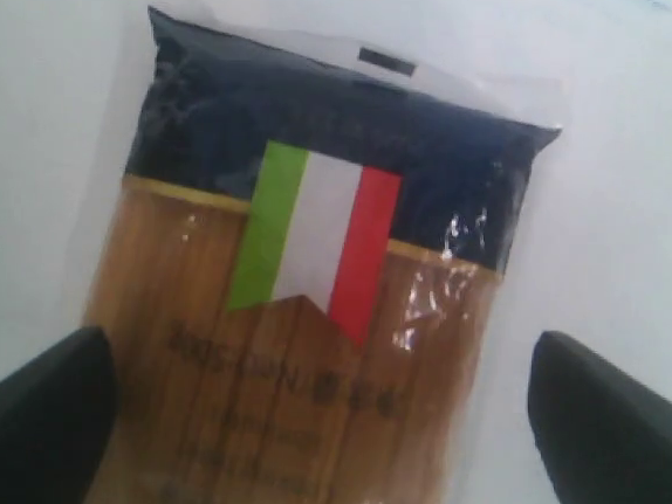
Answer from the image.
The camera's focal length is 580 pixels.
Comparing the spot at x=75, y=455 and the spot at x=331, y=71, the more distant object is the spot at x=331, y=71.
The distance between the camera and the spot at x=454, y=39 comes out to 166 millimetres.
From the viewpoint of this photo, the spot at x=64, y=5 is 159 millimetres away.
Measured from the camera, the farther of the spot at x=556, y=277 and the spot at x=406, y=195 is the spot at x=556, y=277.
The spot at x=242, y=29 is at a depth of 152 millimetres.
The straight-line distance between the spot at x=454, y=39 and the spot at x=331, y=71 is 55 millimetres.
